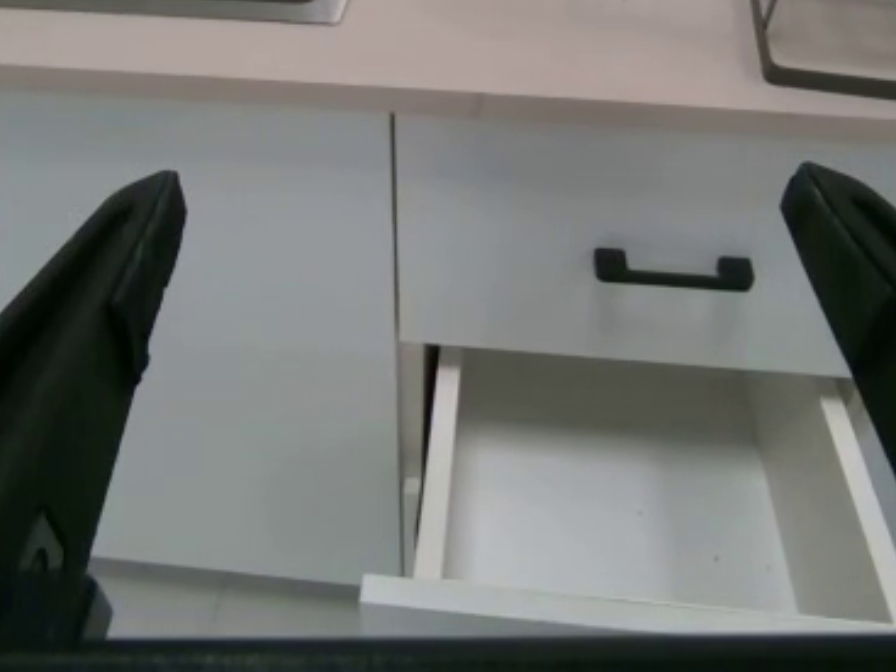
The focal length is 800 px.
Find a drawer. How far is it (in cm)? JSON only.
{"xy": [648, 502], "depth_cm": 70.4}
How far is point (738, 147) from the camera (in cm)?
46.4
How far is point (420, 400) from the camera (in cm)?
65.2
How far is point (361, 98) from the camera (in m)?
0.445
